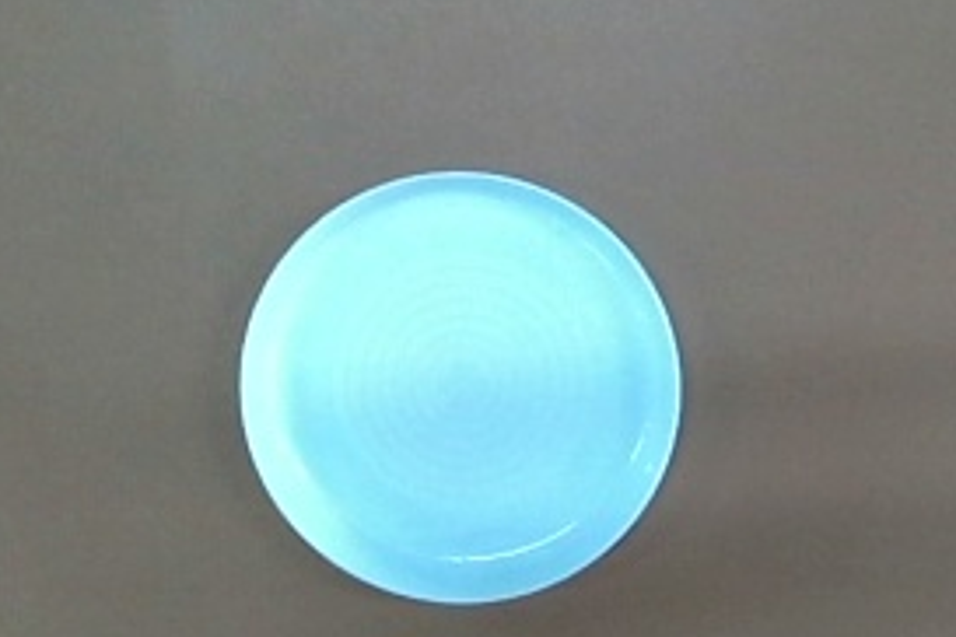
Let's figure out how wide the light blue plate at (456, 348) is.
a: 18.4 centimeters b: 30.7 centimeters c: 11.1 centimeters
a
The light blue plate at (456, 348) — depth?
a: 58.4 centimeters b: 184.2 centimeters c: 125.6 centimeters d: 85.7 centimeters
a
